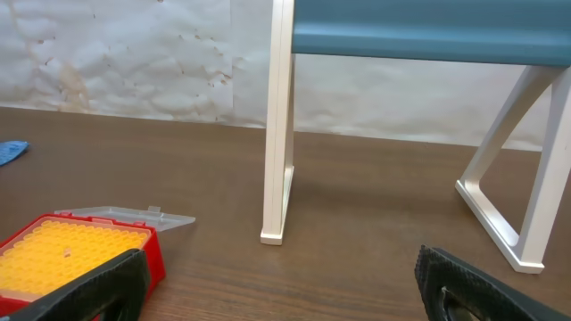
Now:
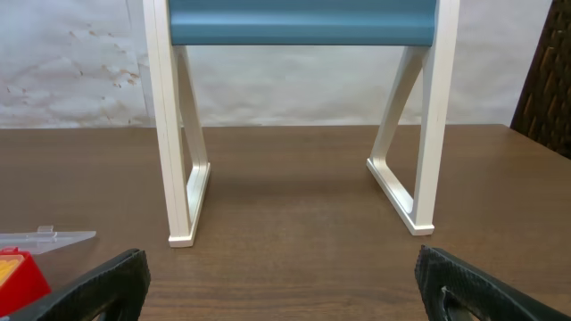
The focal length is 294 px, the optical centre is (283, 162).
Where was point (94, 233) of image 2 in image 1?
[193, 219]
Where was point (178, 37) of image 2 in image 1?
[299, 46]
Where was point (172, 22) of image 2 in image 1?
[295, 32]
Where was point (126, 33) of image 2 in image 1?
[226, 38]
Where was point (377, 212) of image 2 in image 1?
[471, 239]
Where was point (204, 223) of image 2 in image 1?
[292, 224]
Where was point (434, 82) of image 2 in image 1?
[569, 106]
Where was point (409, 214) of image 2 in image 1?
[511, 247]
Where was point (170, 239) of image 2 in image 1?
[262, 235]
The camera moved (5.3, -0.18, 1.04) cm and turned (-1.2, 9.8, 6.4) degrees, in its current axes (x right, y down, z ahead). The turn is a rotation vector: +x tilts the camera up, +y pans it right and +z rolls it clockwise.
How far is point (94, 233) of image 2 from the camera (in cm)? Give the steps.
Match in image 1: (193, 219)
Lens distortion: small
With the camera's turn undone = (193, 219) rotated by (1.2, -9.8, -6.4) degrees = (142, 230)
Shift in x = 142 - 94 = 48 px
Pixels from centre = 142 - 283 = -141 px
Depth = (focal length * move right - pixels from centre * move ahead) / shift = (294 * 5.3 - (-141) * 1.04) / 48 = (1558.2 - (-146.64)) / 48 = 1704.84 / 48 = 35.5 cm
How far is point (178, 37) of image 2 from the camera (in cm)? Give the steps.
Match in image 1: (299, 46)
Lens distortion: small
With the camera's turn undone = (299, 46) rotated by (1.2, -9.8, -6.4) degrees = (235, 39)
Shift in x = 235 - 178 = 57 px
Pixels from centre = 235 - 283 = -48 px
Depth = (focal length * move right - pixels from centre * move ahead) / shift = (294 * 5.3 - (-48) * 1.04) / 57 = (1558.2 - (-49.92)) / 57 = 1608.12 / 57 = 28.2 cm
